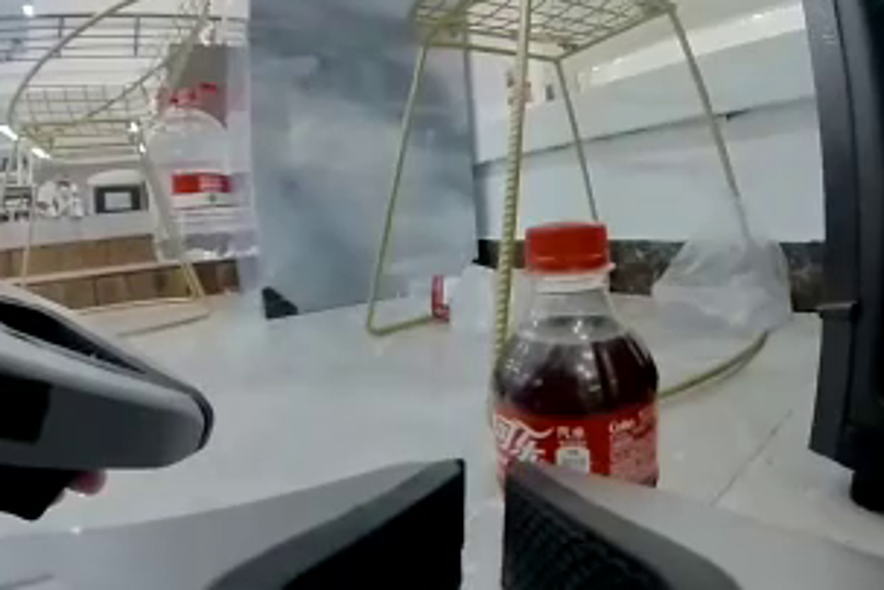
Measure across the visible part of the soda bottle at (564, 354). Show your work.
Physical span ≈ 5.0 cm
Edge pixels: (503, 354), (652, 354)
Span in pixels = 652 − 503 = 149 px
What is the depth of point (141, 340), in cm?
66.4
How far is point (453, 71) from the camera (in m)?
1.026
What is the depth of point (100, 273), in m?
1.016
